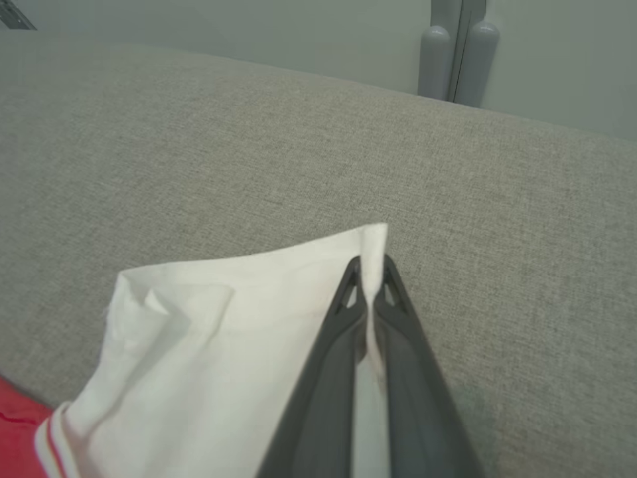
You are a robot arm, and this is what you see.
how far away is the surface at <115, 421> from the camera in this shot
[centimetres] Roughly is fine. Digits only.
11
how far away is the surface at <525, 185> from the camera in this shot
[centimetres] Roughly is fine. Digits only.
15
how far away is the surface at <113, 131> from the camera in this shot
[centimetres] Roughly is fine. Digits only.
22
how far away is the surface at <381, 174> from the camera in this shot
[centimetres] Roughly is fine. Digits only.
17
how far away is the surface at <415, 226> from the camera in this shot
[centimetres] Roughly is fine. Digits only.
15
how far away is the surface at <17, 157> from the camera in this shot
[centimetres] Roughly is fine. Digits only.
22
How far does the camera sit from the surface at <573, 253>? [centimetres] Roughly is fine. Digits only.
13
